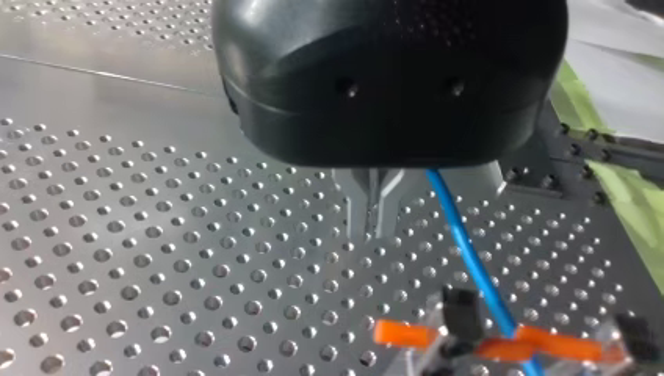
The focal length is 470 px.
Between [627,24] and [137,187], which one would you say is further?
[627,24]

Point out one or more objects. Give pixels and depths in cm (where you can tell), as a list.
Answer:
- orange-tabbed fork clip (501, 343): 6.8 cm
- blue cable (469, 256)

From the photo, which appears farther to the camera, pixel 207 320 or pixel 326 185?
pixel 326 185

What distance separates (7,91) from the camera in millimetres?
317

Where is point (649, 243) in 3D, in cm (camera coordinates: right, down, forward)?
(22.7, 3.0, 34.8)

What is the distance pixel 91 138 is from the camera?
304mm

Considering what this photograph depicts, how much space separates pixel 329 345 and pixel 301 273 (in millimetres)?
45

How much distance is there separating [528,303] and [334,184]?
142 millimetres

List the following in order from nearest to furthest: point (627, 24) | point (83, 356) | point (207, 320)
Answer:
point (83, 356)
point (207, 320)
point (627, 24)

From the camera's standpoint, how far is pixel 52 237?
0.248 meters

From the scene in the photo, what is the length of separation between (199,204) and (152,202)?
26 millimetres

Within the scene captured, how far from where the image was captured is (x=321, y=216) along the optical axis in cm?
29.9

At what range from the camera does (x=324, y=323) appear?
24.7cm

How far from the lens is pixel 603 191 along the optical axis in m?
0.383

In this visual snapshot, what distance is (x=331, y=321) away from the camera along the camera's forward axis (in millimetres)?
250

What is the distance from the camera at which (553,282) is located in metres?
0.301

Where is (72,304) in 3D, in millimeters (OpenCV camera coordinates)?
(-125, 48, 226)

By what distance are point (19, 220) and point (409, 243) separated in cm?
21.8
